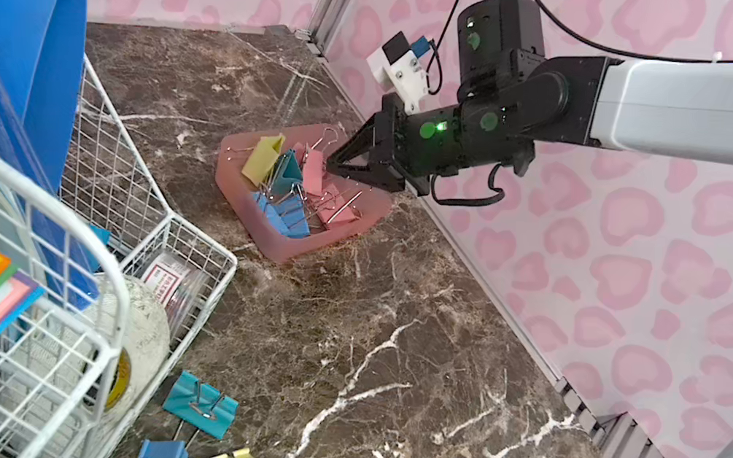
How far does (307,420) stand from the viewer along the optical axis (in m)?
0.407

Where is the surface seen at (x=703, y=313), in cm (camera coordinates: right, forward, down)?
(41.0, 60.8, 10.0)

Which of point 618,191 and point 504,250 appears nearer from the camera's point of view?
point 618,191

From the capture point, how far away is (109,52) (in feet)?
1.841

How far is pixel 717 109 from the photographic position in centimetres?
33.6

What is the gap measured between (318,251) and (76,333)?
15.25 inches

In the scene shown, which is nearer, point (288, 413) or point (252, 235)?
point (288, 413)

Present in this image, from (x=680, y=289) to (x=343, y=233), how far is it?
42.4 cm

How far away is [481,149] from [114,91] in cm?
37.9

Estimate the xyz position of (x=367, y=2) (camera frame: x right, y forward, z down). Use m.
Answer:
(-0.002, 0.831, -0.324)

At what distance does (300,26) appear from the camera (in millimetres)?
836

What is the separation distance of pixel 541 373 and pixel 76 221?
603 millimetres

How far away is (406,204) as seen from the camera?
687 mm

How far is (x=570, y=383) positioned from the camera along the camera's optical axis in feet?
2.361

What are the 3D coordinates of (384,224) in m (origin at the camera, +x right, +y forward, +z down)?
(0.021, 0.632, -0.001)

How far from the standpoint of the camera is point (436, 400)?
1.638ft

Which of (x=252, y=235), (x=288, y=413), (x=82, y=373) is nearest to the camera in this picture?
(x=82, y=373)

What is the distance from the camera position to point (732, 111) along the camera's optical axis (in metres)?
0.331

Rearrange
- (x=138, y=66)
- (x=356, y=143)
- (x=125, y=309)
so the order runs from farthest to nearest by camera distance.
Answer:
(x=138, y=66) > (x=356, y=143) > (x=125, y=309)

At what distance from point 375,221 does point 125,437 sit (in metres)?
0.363

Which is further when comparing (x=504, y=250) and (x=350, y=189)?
(x=504, y=250)

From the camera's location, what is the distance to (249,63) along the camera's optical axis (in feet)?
2.283

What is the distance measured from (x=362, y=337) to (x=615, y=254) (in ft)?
1.230
